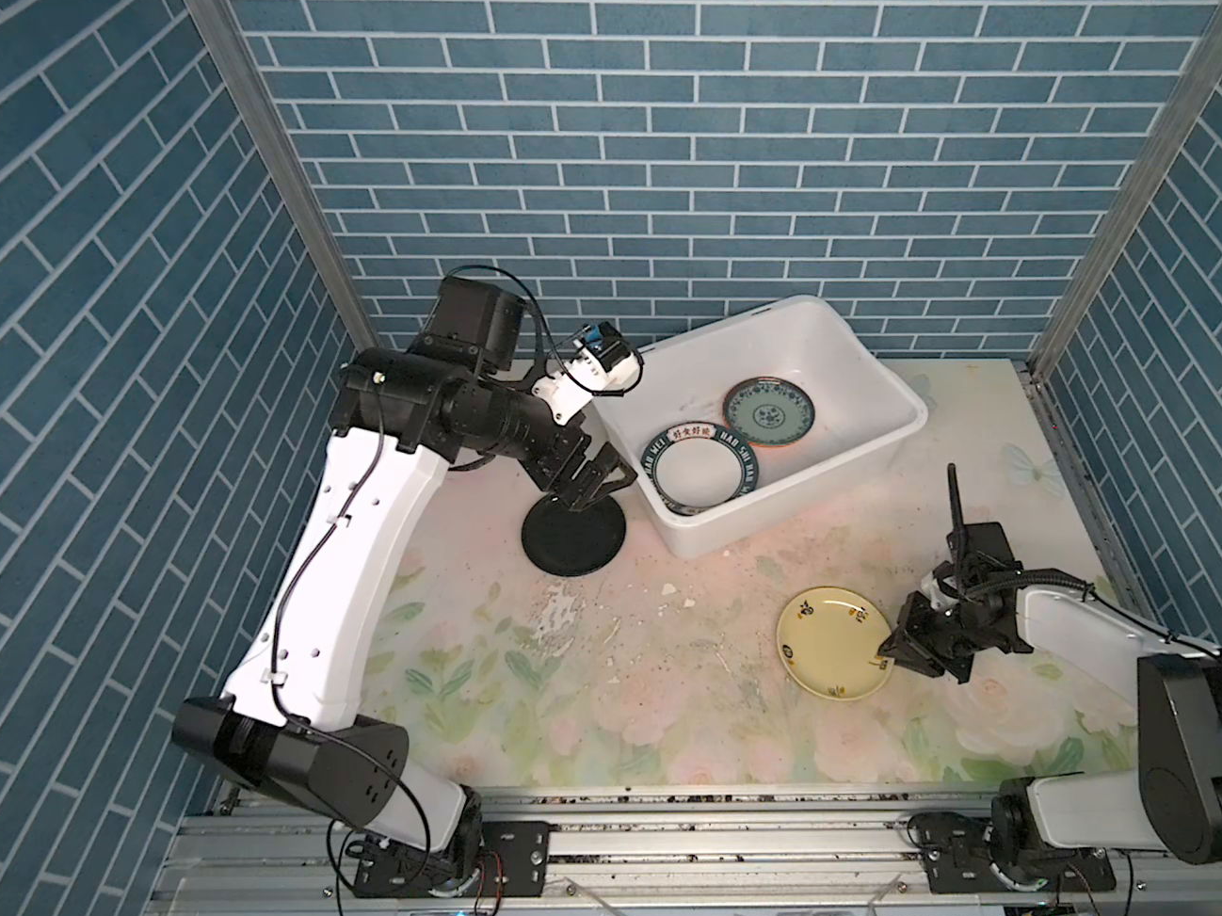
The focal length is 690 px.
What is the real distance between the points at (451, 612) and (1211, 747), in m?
0.82
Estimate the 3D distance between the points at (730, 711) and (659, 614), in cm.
15.6
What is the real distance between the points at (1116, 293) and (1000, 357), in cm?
21.8
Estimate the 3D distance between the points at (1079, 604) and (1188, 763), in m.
0.17
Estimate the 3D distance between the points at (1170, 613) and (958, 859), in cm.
47.4
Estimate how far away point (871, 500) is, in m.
1.06
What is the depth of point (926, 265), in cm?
111.2
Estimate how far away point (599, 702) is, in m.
0.86
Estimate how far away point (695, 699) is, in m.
0.86
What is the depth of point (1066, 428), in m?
1.22
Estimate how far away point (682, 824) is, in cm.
78.1
